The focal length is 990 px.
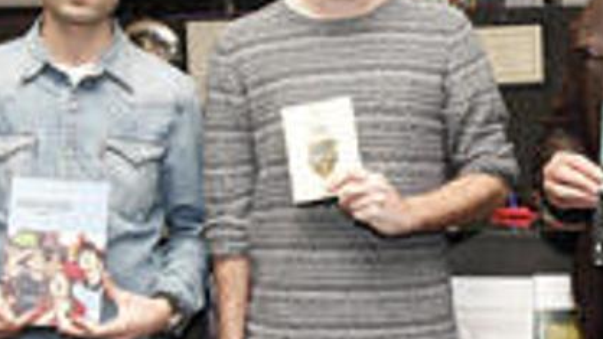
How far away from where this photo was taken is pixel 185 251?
1905mm

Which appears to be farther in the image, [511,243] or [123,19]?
[123,19]

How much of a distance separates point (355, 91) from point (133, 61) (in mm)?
454

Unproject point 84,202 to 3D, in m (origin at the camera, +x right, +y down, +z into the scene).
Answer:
(-0.38, 0.06, 1.79)

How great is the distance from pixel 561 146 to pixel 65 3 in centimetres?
94

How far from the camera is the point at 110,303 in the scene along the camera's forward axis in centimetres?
183

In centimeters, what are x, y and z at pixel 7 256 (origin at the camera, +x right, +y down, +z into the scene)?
(-51, 15, 183)

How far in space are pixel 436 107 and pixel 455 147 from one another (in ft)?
0.29

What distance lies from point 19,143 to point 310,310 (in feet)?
2.03

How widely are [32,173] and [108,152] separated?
0.46 feet

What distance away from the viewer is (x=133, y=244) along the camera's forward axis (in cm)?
187

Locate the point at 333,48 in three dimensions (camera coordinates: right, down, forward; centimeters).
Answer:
(6, -22, 177)

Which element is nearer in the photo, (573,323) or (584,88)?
(584,88)

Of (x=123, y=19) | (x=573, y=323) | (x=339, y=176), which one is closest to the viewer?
(x=339, y=176)

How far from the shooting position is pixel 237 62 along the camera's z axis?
1830 millimetres

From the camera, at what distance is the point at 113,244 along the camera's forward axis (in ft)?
6.08

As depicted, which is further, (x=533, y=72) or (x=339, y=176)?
(x=533, y=72)

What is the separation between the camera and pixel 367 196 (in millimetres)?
1653

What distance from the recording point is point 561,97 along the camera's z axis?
180 cm

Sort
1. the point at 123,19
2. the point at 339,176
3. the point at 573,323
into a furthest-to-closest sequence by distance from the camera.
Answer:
1. the point at 123,19
2. the point at 573,323
3. the point at 339,176

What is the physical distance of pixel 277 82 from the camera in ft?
5.85

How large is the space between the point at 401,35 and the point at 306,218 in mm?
372

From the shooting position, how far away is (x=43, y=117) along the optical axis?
6.14 ft
